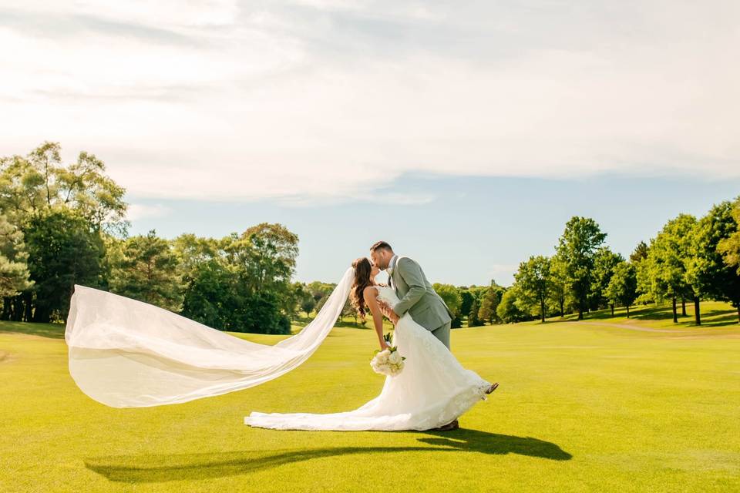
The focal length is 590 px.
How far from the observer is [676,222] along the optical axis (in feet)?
204

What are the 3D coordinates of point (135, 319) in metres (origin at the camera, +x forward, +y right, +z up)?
(8.95, -3.55, -1.10)

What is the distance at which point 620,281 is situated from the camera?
69250 mm

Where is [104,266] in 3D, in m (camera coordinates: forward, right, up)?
(55.69, -25.01, -1.85)

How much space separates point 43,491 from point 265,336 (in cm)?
3926

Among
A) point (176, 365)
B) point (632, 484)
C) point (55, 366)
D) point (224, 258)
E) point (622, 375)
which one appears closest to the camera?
point (632, 484)

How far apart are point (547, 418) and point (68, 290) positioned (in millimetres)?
51500

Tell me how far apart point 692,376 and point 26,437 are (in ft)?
49.8

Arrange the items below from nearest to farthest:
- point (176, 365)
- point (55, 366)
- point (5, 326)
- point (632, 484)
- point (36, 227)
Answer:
point (632, 484)
point (176, 365)
point (55, 366)
point (5, 326)
point (36, 227)

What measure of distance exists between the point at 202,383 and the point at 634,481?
5.83 meters

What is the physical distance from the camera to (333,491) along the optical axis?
6.06m

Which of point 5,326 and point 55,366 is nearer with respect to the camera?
point 55,366

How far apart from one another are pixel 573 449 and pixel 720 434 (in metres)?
2.64

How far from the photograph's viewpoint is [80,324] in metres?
8.27

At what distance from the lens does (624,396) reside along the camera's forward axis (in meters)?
12.1

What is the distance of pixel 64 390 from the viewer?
44.6 ft

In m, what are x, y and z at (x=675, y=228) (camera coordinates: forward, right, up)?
(59.38, 30.69, 1.82)

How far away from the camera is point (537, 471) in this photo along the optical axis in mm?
6703

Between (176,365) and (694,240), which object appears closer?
(176,365)

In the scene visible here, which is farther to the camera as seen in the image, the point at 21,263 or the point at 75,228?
the point at 75,228

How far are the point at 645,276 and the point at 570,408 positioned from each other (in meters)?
59.7

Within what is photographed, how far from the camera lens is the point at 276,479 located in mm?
6453

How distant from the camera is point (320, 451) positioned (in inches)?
305
